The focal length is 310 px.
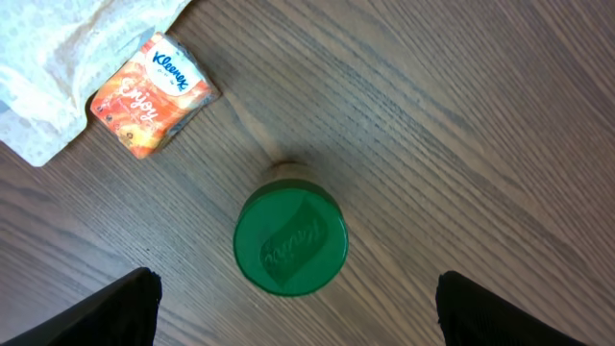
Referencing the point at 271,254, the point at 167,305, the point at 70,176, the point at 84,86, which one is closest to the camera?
the point at 271,254

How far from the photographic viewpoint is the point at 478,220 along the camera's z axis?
0.873 ft

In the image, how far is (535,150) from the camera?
255 mm

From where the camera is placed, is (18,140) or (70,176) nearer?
(18,140)

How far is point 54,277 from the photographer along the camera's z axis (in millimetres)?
263

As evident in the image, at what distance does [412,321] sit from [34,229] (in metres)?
0.34

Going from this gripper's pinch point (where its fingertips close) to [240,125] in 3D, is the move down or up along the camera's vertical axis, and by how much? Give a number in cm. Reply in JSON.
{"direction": "up", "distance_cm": 7.1}

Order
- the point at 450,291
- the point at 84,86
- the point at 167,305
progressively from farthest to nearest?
the point at 167,305 > the point at 84,86 > the point at 450,291

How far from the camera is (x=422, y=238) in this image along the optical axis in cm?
26.8

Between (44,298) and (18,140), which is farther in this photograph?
(44,298)

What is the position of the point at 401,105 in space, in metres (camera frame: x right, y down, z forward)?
(0.076, -0.052, 0.245)

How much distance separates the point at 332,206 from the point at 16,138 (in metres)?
0.23

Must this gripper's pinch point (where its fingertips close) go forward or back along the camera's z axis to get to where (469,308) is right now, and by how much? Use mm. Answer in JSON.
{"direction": "back", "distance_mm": 17}

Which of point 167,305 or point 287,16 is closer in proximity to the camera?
point 287,16

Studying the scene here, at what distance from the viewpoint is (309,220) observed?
6.79 inches

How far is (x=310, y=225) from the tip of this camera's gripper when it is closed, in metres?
0.08

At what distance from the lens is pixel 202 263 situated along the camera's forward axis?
0.871ft

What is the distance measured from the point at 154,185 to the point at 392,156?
19.4cm

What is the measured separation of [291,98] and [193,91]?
0.236 ft

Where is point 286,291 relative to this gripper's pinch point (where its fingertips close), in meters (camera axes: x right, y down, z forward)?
(-0.010, 0.034, 0.084)

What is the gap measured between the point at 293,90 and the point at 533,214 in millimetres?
231

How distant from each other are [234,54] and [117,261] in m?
0.20

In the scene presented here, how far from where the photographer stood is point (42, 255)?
259mm

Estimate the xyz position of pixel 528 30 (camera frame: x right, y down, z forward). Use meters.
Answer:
(0.171, -0.109, 0.237)

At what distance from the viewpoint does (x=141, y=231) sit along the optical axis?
25.8 centimetres

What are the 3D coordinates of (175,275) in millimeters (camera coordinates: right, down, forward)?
(-111, 89, 267)

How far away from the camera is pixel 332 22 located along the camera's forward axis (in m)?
0.23
